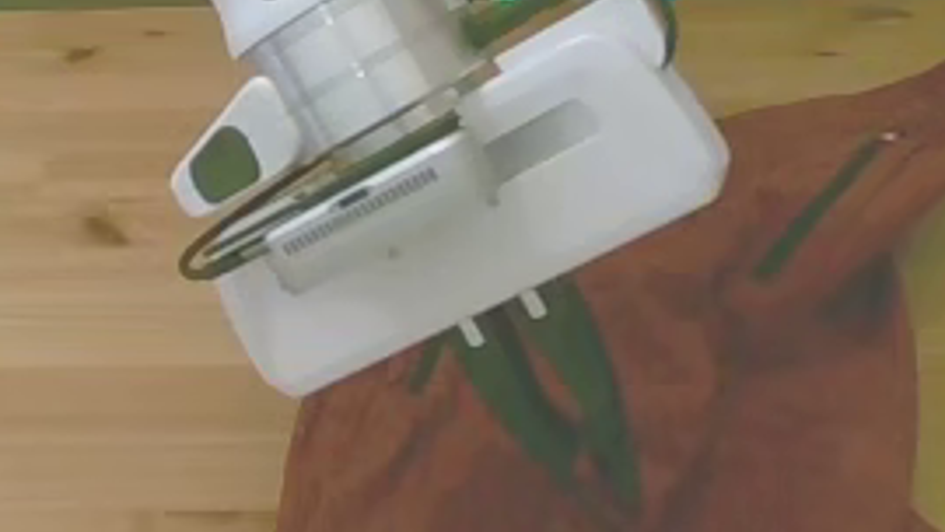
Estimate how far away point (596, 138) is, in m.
0.478
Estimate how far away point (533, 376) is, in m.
0.524
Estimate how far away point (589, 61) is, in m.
0.472
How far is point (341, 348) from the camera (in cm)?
53.2
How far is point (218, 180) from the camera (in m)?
0.518
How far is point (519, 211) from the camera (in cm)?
49.3
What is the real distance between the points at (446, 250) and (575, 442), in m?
0.087
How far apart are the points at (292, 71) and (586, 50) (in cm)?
10.2
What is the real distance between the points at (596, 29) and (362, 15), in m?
0.081
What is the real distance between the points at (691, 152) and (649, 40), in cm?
4.2
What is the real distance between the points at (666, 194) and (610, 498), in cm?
12.3
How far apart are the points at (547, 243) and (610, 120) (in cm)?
5.1
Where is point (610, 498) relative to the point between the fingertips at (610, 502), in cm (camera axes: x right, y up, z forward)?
-0.2, 0.5, -1.2
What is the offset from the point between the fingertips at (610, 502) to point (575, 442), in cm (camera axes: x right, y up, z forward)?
-1.5, 2.6, -1.2
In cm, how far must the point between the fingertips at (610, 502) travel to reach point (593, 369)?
5.3
